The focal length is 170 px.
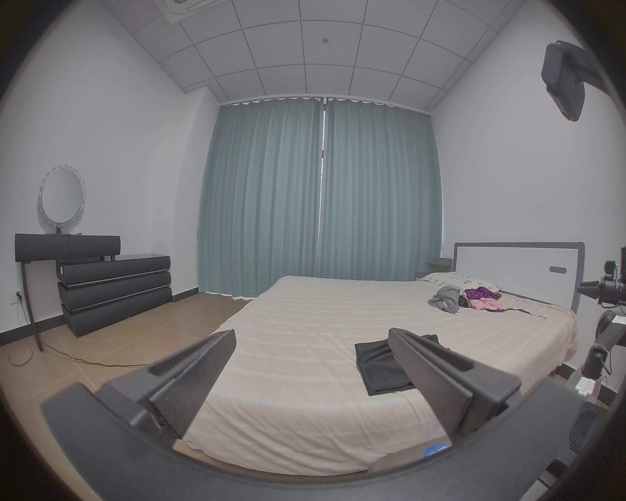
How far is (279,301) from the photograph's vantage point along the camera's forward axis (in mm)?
931

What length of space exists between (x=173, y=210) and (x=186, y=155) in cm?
70.5

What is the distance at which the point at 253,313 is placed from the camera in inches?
27.99

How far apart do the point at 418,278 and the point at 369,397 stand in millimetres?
2094

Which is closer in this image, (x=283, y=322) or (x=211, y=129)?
(x=283, y=322)

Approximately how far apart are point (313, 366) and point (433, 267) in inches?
87.31

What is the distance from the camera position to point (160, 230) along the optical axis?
157.8 cm

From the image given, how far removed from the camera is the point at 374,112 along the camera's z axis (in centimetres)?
192.6

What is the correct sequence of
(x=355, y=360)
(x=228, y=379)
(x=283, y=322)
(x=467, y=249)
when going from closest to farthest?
1. (x=228, y=379)
2. (x=355, y=360)
3. (x=283, y=322)
4. (x=467, y=249)

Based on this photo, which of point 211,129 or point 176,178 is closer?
point 176,178

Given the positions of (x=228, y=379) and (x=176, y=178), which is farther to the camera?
(x=176, y=178)

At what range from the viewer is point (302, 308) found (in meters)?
0.843

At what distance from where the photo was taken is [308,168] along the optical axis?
197.0cm

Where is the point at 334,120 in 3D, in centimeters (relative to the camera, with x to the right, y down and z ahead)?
(30.4, -176.3, 194.1)

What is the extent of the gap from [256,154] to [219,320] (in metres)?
2.007

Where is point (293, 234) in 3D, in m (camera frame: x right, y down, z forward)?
(-0.227, -0.199, 2.002)

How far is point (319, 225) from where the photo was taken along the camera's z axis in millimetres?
1994

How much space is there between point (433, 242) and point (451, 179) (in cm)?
86.7

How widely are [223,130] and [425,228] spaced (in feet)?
10.354

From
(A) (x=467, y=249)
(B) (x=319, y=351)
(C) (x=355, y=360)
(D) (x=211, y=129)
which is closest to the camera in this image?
(C) (x=355, y=360)

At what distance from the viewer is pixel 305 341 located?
1.734 ft

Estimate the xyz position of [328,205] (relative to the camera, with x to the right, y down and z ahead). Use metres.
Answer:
(0.190, -0.543, 1.983)

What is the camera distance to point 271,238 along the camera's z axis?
2.012m
